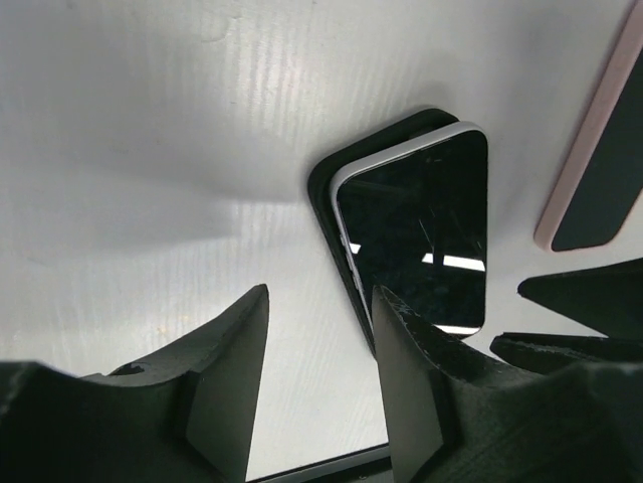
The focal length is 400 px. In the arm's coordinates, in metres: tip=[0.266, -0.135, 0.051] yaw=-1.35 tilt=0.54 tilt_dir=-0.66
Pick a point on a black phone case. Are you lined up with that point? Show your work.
Black phone case: at (429, 120)
Going straight down, the gripper lands at: (284, 244)
Offset right in the picture: about 0.067 m
Offset up in the picture: about 0.049 m
Picture right, in the arm's axes = (cos(yaw), sin(yaw)) = (cos(-1.35), sin(-1.35)) = (0.219, -0.976)
Picture up, in the arm's axes = (-sin(yaw), cos(yaw)) = (0.976, 0.219)
Move = offset right * picture right + offset up * picture up = 0.067 * (0.219, -0.976) + 0.049 * (0.976, 0.219) = (0.062, -0.055) m
New position = tip + move = (0.266, -0.135) + (0.062, -0.055) = (0.328, -0.190) m
Distance to move = sqrt(0.062^2 + (-0.055)^2) = 0.083 m
Lined up (within 0.02 m)? 0.083 >= 0.02, so no
